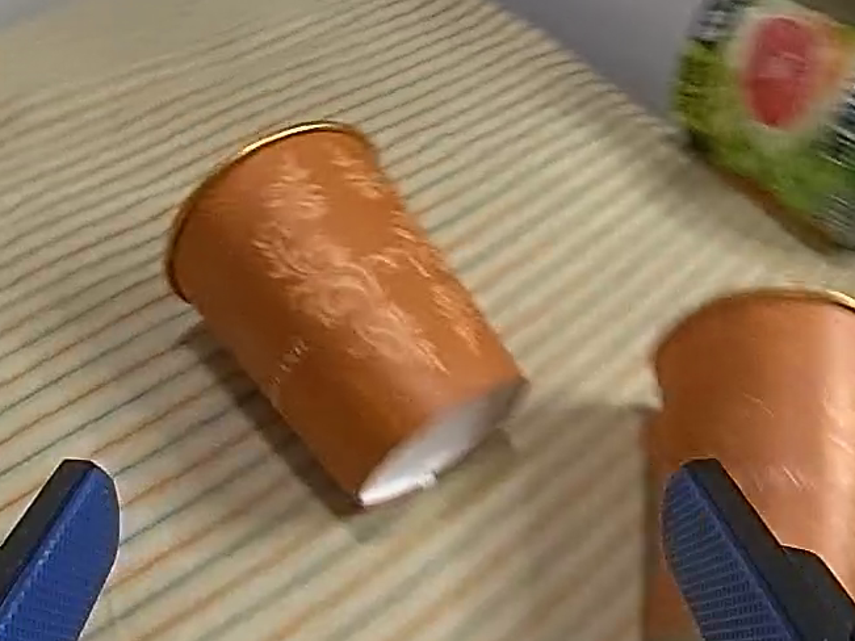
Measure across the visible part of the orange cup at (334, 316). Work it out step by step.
Actual size ~ 5.6 cm
Edge pixels: (255, 381), (428, 240)
Apparent size = sqrt((428 - 255)**2 + (381 - 240)**2) = 223 px
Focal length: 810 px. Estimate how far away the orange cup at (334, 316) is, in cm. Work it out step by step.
Depth = focal length * actual size / apparent size = 810 * 5.6 / 223 = 20.3 cm
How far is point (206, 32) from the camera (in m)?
0.365
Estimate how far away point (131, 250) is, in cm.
26.8
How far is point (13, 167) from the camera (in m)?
0.292
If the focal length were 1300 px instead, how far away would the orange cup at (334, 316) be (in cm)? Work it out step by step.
Depth = focal length * actual size / apparent size = 1300 * 5.6 / 223 = 32.6 cm
